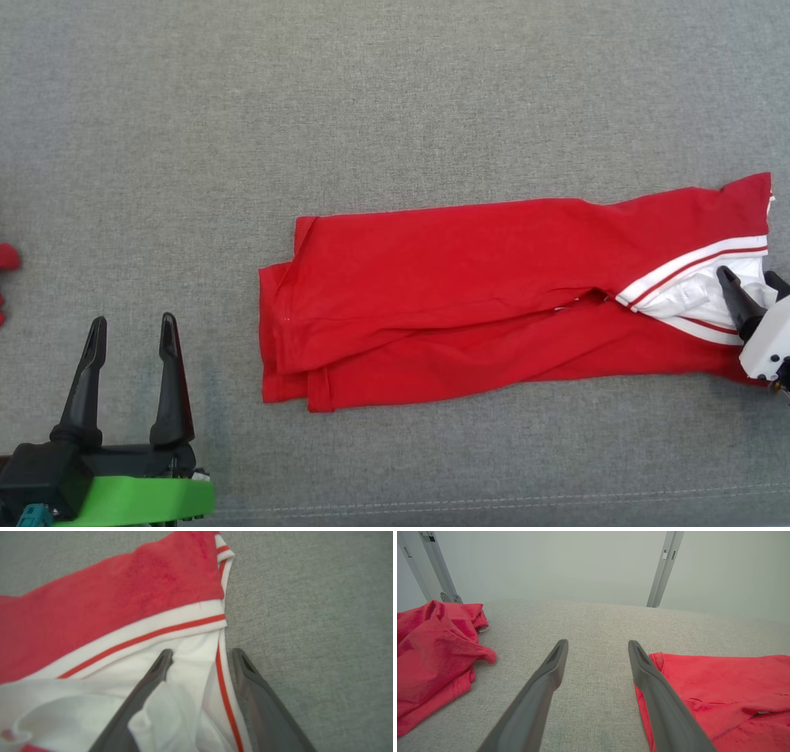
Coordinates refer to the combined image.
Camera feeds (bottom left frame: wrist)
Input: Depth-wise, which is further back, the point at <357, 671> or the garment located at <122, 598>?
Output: garment located at <122, 598>
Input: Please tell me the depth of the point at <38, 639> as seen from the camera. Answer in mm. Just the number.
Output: 113
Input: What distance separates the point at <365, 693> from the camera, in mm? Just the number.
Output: 77
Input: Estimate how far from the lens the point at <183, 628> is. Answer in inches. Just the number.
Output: 3.8
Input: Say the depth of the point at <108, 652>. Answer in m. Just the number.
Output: 0.102
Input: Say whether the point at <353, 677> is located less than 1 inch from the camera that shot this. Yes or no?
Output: no
